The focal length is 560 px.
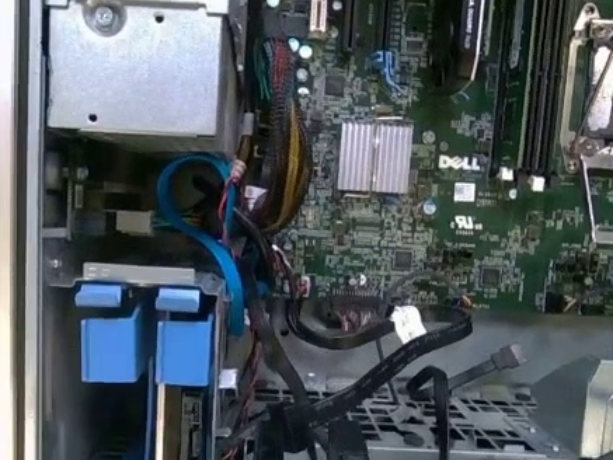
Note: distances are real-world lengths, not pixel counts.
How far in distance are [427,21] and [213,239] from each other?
19.4 cm

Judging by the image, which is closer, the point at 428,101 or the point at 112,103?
the point at 112,103

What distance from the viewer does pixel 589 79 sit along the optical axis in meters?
0.361

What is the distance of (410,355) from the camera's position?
0.206 meters

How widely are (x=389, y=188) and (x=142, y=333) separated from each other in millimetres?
183

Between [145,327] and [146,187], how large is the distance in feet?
0.331

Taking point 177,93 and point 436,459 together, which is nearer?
point 177,93

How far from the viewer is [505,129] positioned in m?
0.346

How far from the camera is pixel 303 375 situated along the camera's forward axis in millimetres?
366

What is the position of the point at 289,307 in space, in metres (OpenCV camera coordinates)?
(-0.011, 0.051, 0.357)

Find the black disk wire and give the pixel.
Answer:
[386, 373]

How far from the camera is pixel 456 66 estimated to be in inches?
11.49

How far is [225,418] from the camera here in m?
0.263

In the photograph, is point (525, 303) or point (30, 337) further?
point (525, 303)

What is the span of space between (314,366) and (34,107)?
0.242 m

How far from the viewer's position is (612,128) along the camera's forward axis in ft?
1.194

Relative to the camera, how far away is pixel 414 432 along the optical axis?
306 millimetres

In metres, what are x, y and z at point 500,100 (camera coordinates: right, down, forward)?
(0.117, -0.078, 0.354)
